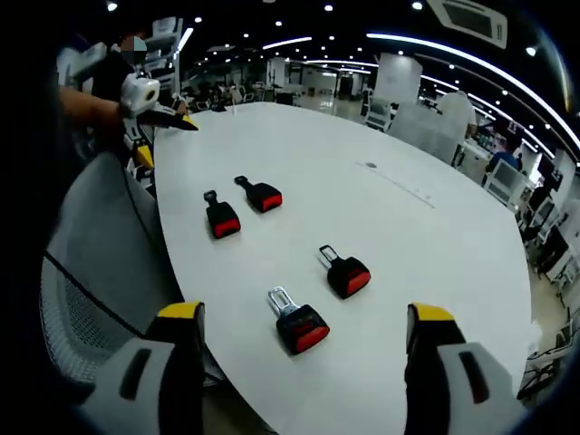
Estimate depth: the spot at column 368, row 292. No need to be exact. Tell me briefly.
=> Looks like 25 cm.
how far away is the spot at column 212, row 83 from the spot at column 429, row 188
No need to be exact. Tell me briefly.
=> 663 cm
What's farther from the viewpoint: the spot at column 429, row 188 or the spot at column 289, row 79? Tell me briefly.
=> My answer is the spot at column 289, row 79.
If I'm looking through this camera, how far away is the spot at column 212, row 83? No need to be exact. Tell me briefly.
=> The camera is 454 cm from the spot at column 212, row 83.
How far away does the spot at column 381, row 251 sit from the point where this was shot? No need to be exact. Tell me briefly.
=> That's 31 cm.
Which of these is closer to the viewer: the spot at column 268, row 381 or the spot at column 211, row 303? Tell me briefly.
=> the spot at column 268, row 381
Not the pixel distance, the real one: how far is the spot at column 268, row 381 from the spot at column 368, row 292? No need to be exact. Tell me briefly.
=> I'd say 18 cm.
